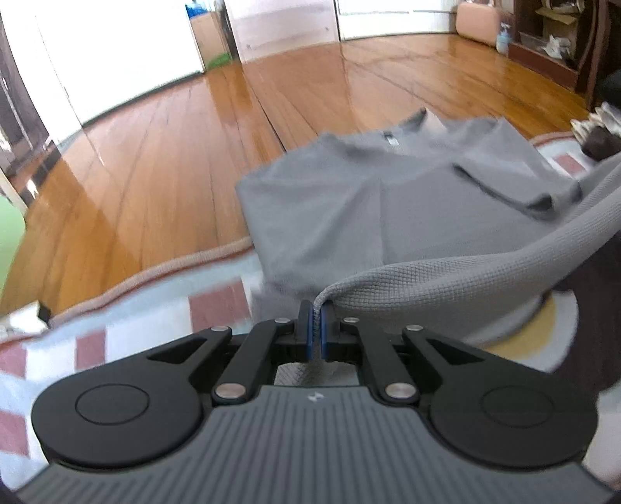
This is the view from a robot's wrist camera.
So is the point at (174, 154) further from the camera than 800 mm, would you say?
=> No
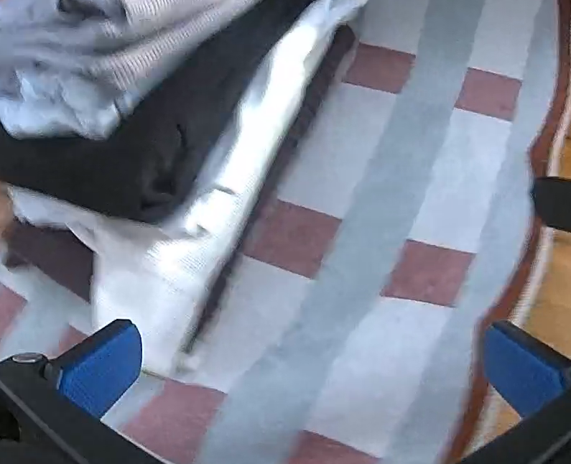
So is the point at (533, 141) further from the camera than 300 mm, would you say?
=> Yes
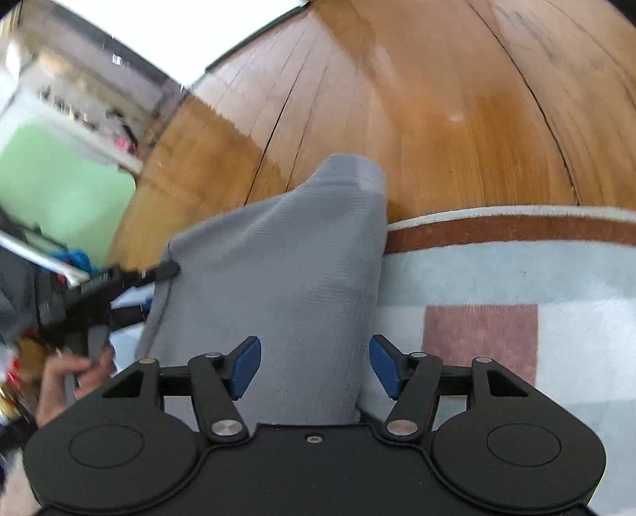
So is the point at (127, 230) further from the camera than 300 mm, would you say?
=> Yes
